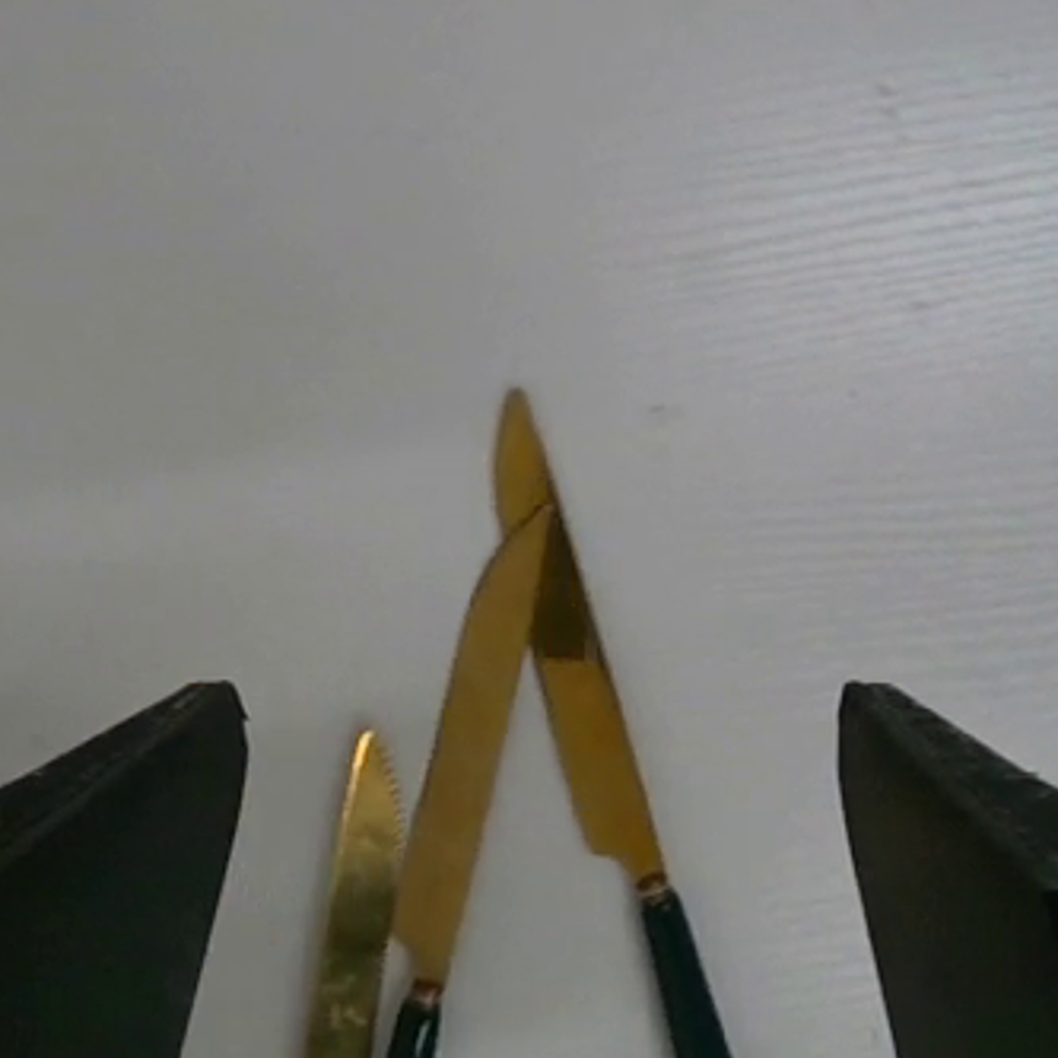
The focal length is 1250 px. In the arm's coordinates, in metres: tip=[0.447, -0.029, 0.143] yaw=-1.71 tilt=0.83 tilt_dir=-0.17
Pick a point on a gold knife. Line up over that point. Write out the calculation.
Gold knife: at (583, 700)
Going straight down, the gripper lands at: (538, 612)
Error right in the image ~ 0.009 m
Error up in the image ~ -0.020 m
Image right, in the arm's axes = (cos(yaw), sin(yaw)) = (cos(-1.71), sin(-1.71)) = (-0.139, -0.990)
Image up, in the arm's axes = (-sin(yaw), cos(yaw)) = (0.990, -0.139)
Move = error right * image right + error up * image up = 0.009 * (-0.139, -0.990) + (-0.020) * (0.990, -0.139) = (-0.021, -0.006) m
Goal = tip + move = (0.447, -0.029) + (-0.021, -0.006) = (0.426, -0.035) m
Length of the move = sqrt((-0.021)**2 + (-0.006)**2) = 0.022 m
Already lined up (within 0.02 m)? 0.022 >= 0.02, so no
